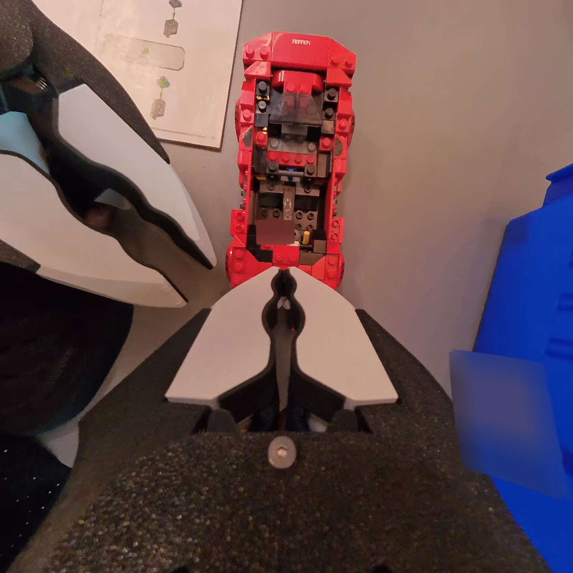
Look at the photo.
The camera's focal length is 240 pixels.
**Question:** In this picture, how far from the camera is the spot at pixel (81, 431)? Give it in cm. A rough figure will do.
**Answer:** 15cm

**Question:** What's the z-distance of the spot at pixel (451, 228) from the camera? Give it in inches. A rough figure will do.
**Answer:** 7in

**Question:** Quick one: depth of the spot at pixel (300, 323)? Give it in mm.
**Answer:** 92mm

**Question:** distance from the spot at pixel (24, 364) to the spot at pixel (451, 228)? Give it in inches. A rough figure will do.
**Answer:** 11in

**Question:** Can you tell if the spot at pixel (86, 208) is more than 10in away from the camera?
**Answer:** no

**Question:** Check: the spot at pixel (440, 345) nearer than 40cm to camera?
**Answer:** yes

